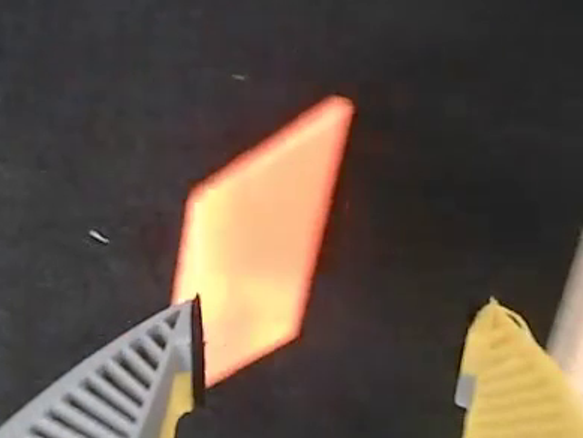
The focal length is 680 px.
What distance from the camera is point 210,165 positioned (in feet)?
0.427

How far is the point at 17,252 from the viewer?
5.22 inches

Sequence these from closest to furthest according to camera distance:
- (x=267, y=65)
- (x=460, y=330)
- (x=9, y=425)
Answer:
(x=9, y=425) → (x=267, y=65) → (x=460, y=330)

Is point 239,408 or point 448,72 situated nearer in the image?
point 448,72

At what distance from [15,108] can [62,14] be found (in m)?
0.020

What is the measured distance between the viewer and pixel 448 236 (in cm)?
14.0

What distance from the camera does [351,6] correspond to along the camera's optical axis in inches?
4.85

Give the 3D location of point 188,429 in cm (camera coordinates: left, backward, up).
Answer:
(2.3, -15.1, -4.7)

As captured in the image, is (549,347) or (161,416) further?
(549,347)

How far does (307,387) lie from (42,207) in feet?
0.221

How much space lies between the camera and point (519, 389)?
107 mm

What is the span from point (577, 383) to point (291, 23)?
0.099m

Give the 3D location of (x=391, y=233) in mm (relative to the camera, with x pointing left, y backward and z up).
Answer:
(-20, -139, -3)

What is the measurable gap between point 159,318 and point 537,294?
7.9 centimetres

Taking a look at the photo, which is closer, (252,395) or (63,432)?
(63,432)

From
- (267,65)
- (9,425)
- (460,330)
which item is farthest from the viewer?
(460,330)

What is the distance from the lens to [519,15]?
0.417 ft

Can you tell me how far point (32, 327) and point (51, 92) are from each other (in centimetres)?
4.9

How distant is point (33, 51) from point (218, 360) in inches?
2.85

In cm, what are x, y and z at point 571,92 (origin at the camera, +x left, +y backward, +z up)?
(-5.2, -13.3, 2.4)

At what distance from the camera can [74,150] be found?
127 mm

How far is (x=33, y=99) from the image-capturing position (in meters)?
0.123

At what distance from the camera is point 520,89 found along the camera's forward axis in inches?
5.18
